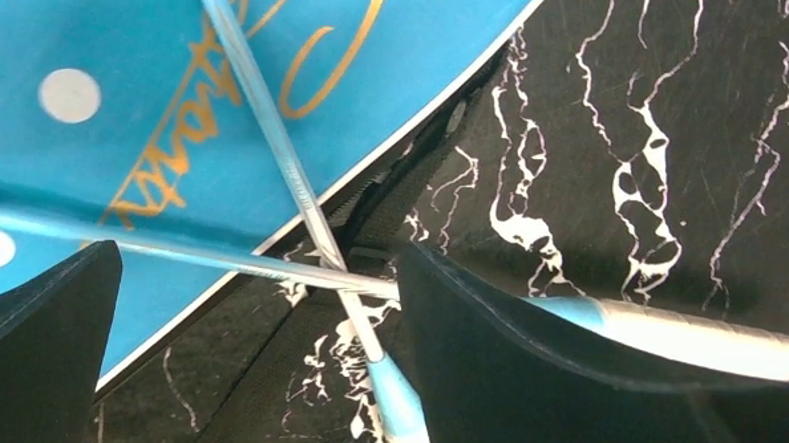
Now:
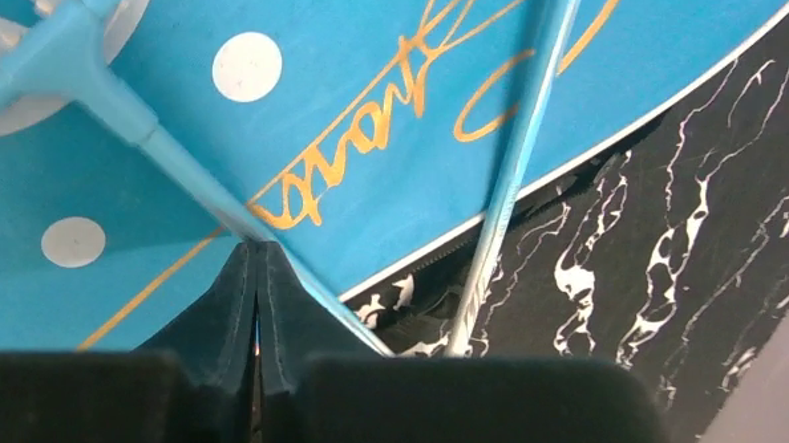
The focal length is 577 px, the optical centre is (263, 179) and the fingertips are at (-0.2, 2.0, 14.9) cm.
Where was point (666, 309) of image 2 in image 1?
[667, 249]
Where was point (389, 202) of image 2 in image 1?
[243, 178]
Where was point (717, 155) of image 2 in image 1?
[647, 79]
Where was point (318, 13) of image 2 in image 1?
[110, 42]
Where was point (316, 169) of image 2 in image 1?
[162, 163]
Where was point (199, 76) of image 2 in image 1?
[34, 109]
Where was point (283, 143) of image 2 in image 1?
[124, 148]
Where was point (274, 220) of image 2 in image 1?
[142, 210]
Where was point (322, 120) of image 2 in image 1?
[149, 123]
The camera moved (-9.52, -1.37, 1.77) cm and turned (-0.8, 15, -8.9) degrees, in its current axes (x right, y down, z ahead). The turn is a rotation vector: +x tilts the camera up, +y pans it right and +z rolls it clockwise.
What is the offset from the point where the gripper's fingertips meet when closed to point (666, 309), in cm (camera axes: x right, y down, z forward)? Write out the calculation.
In image 1: (667, 249)
Lens distortion: small
With the camera's turn undone = (667, 249) rotated by (0.8, -15, 8.9) degrees = (461, 276)
Parallax in x = 461 - 666 = -205 px
Pixels from centre = 461 - 263 = 198 px
Depth = (focal length * move right - pixels from centre * move ahead) / parallax = (577 * (-9.52) - 198 * 1.77) / (-205) = (-5493.04 - 350.46) / (-205) = -5843.5 / (-205) = 28.5 cm
Right of the camera ~ 20.2 cm
Down from the camera ~ 6.5 cm
Offset = (right, down, depth) - fingertips = (20.2, 6.5, 28.5) - (-0.2, 2.0, 14.9) = (20.4, 4.5, 13.6) cm
Would closing now pinch that exact spot? no
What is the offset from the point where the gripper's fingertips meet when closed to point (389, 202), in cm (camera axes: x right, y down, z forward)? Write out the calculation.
In image 1: (243, 178)
Lens distortion: small
With the camera's turn undone = (243, 178) rotated by (0.8, -15, 8.9) degrees = (88, 154)
Parallax in x = 88 - 389 = -301 px
Pixels from centre = 88 - 263 = -175 px
Depth = (focal length * move right - pixels from centre * move ahead) / parallax = (577 * (-9.52) - (-175) * 1.77) / (-301) = (-5493.04 - (-309.75)) / (-301) = -5183.29 / (-301) = 17.2 cm
Right of the camera = (x - centre x) * depth / focal length = (389 - 263) * 17.2 / 577 = 3.8 cm
Down from the camera = (y - centre y) * depth / focal length = (202 - 179) * 17.2 / 577 = 0.7 cm
Offset = (right, down, depth) - fingertips = (3.8, 0.7, 17.2) - (-0.2, 2.0, 14.9) = (4.0, -1.3, 2.3) cm
Would closing now pinch that exact spot? no
